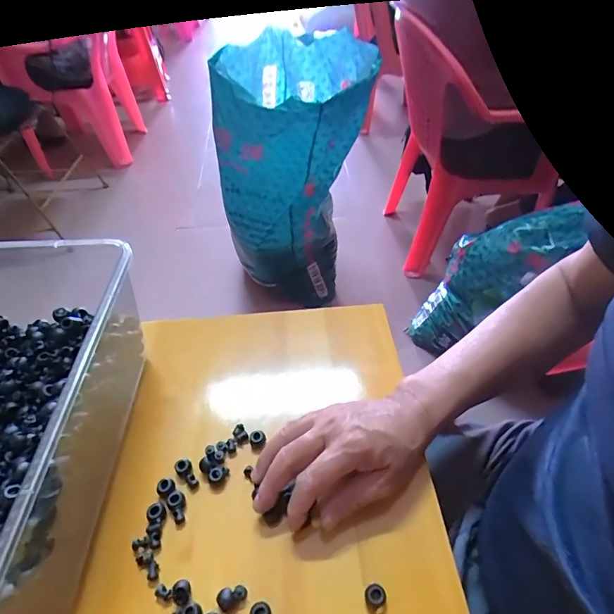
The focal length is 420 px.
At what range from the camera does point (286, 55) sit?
92.2 cm

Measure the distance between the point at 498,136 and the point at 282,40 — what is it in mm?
533

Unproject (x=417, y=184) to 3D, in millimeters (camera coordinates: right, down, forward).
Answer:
(383, -424, 1445)

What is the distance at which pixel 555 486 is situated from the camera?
0.970ft

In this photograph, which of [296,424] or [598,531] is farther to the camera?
[296,424]

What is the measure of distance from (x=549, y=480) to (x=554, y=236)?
26.19 inches

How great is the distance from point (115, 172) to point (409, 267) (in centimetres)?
132.9

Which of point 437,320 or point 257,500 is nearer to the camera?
point 257,500

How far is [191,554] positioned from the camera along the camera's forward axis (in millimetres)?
338

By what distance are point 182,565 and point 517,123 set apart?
3.435 feet

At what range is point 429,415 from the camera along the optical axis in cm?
36.0

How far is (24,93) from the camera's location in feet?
4.434

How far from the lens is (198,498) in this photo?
0.367m

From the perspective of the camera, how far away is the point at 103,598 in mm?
316

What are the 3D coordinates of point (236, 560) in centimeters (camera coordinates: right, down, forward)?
(-5.7, 20.5, 33.6)

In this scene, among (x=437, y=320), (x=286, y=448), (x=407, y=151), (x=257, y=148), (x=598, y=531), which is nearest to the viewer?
(x=598, y=531)

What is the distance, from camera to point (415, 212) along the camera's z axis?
1.499m

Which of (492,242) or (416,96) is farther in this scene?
(416,96)

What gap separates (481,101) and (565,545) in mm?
835

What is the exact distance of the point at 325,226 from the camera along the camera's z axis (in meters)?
1.102

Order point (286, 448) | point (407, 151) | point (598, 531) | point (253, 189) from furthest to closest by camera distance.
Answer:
1. point (407, 151)
2. point (253, 189)
3. point (286, 448)
4. point (598, 531)

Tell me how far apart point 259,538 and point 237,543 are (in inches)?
0.72

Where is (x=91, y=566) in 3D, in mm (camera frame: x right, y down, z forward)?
(-170, 204, 328)
